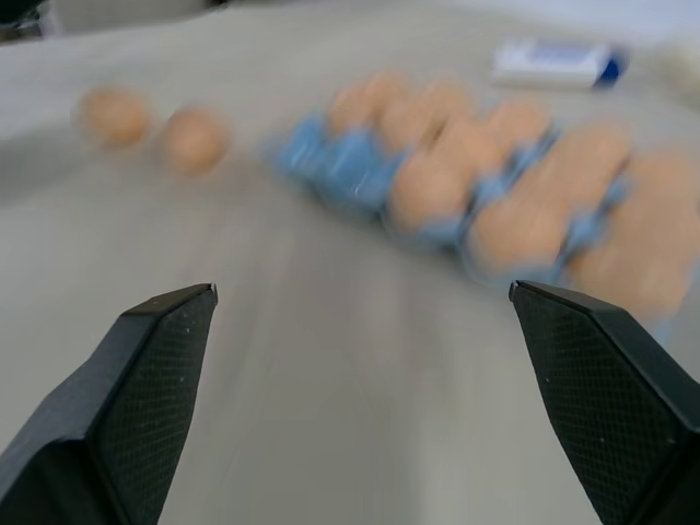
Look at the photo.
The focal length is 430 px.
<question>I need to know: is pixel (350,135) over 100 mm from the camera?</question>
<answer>Yes.</answer>
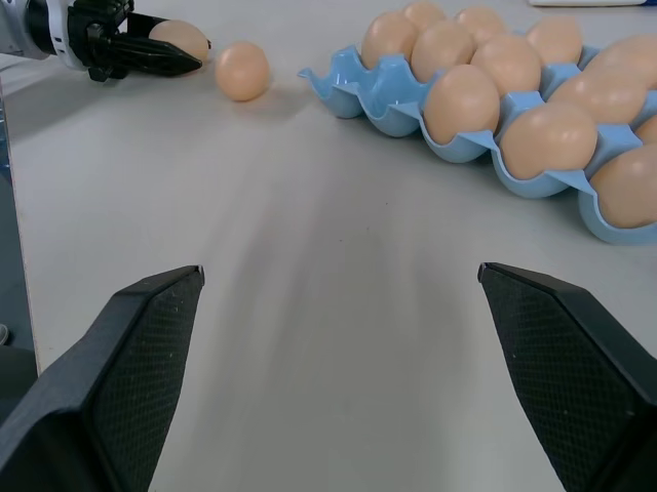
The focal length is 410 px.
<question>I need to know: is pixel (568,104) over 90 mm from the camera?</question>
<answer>Yes.</answer>
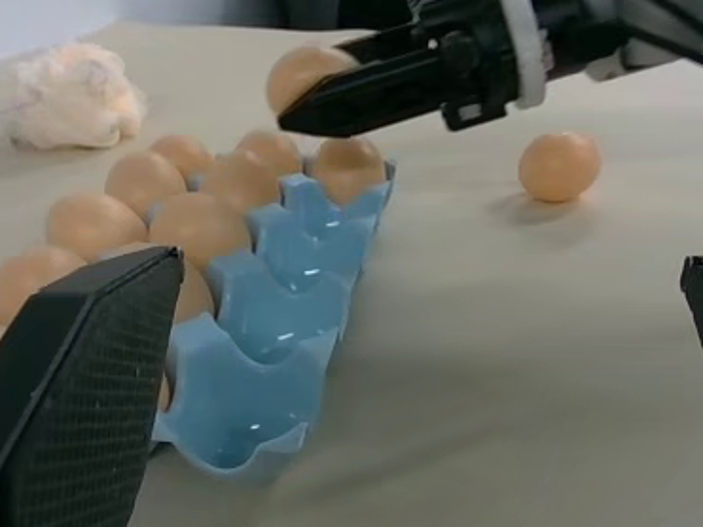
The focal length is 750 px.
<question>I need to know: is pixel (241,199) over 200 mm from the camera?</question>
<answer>Yes.</answer>
